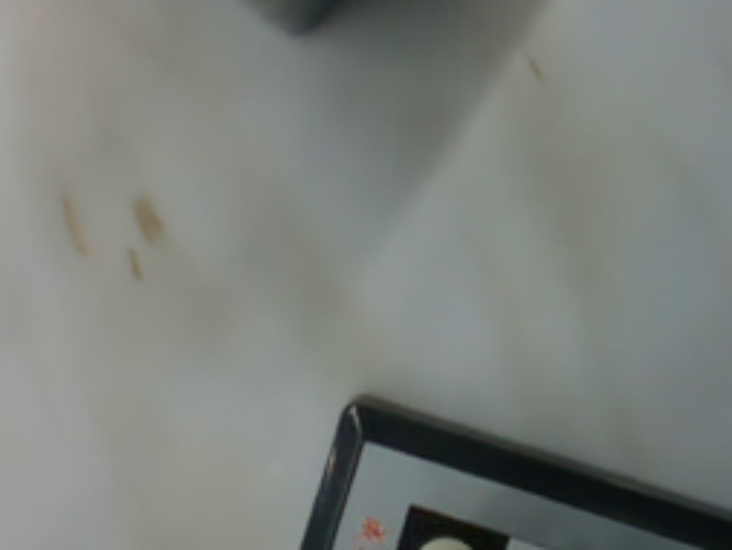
Tell me the distance between the camera and point <582, 288>. Report lengths in inches. Number only.
11.5

Find the distance between point <120, 70> and the camera. Report lengths in inches. Number only.
11.7

Estimate the camera's range to point <400, 319>. Report lengths in inches. Number only.
11.6

Give me the range from the camera to point <232, 131>. Report lengths in inches. Number only.
11.7

Between point <76, 305> and point <582, 288>, how far is it in inches? Number only.
4.5

Check whether the distance from the camera to point <588, 357> exceeds 20 inches.
No.

Could you estimate how far point <267, 123> is from the camera in inches? Number only.
11.6

Straight-line distance, point <120, 70> to point <232, 131> in inches? Number only.
1.1

